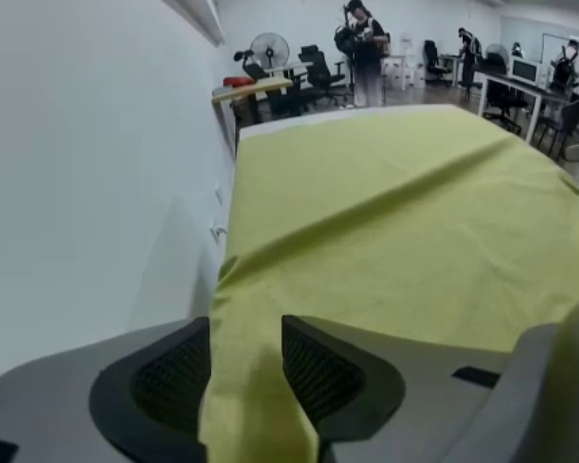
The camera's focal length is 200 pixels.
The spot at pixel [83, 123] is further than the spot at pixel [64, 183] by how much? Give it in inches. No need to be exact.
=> 1
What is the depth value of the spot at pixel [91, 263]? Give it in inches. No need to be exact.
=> 7
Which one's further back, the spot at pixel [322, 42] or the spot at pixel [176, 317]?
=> spot at pixel [322, 42]
